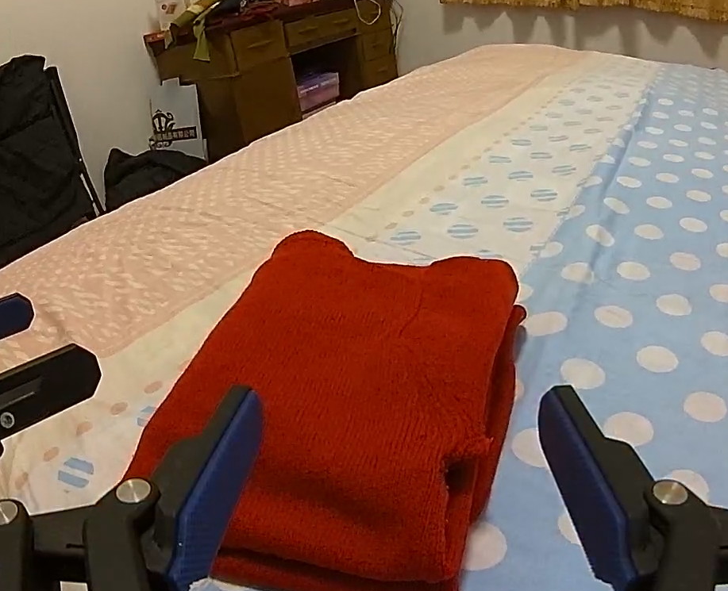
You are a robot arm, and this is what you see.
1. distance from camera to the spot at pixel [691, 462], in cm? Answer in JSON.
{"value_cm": 20.8}
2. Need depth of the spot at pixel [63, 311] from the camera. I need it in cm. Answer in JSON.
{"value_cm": 41.8}
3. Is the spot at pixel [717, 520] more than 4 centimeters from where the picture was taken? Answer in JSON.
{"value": true}
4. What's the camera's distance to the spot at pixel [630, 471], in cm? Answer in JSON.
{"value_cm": 7.7}
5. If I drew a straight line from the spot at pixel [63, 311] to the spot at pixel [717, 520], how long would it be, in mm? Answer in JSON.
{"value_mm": 504}
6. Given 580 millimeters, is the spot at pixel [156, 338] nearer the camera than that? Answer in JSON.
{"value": true}
